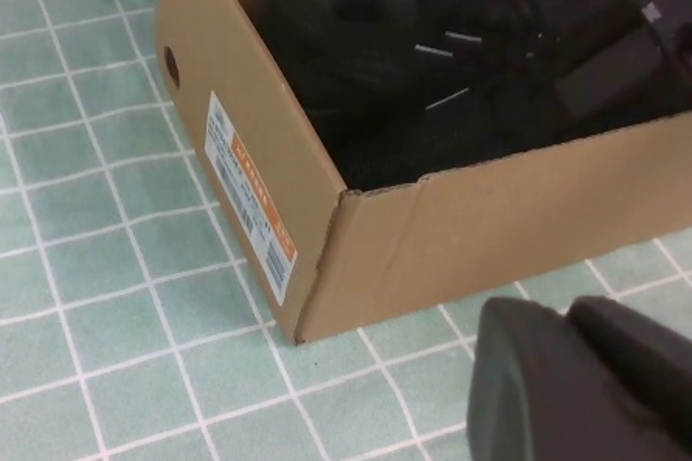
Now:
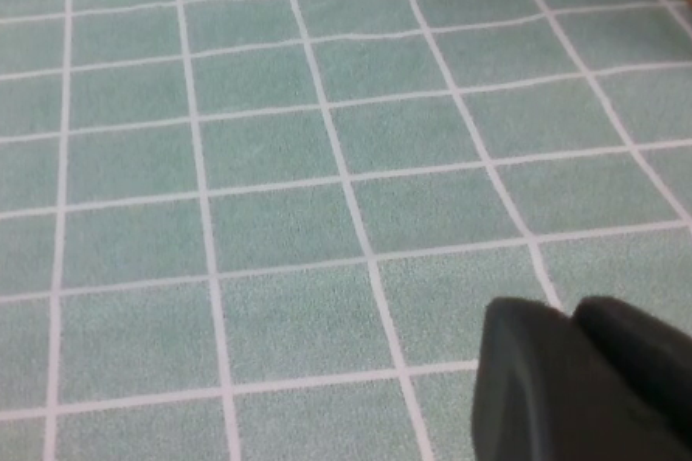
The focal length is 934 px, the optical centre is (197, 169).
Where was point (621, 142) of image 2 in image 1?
[195, 418]
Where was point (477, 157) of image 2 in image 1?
[96, 449]
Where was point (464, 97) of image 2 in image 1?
[88, 382]
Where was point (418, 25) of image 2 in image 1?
[53, 302]
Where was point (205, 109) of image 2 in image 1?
out of view
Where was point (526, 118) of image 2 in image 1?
[132, 402]
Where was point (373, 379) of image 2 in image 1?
out of view
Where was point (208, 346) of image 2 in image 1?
out of view
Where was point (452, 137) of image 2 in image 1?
[79, 429]
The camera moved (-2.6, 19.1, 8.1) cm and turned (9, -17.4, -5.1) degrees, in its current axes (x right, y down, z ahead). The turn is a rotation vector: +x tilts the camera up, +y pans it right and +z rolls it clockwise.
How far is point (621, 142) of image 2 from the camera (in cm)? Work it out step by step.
In image 1: (195, 418)
Lens distortion: small
Without the rotation = (195, 418) rotated by (-9, 17.4, 5.1) degrees = (464, 612)
Parallax in y = 612 − 142 = 470 px
Pixels from centre = 612 − 169 = 443 px
Depth = (focal length × move down − pixels from centre × move ahead) ÷ parallax = (934 × 19.1 − 443 × 8.1) ÷ 470 = (17839.4 − 3588.3) ÷ 470 = 14251.1 ÷ 470 = 30.3 cm
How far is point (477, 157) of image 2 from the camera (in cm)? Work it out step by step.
In image 1: (96, 449)
Lens distortion: small
Without the rotation = (96, 449) rotated by (-9, 17.4, 5.1) degrees = (352, 625)
Parallax in y = 625 − 157 = 468 px
Pixels from centre = 625 − 169 = 456 px
Depth = (focal length × move down − pixels from centre × move ahead) ÷ parallax = (934 × 19.1 − 456 × 8.1) ÷ 468 = (17839.4 − 3693.6) ÷ 468 = 14145.8 ÷ 468 = 30.2 cm
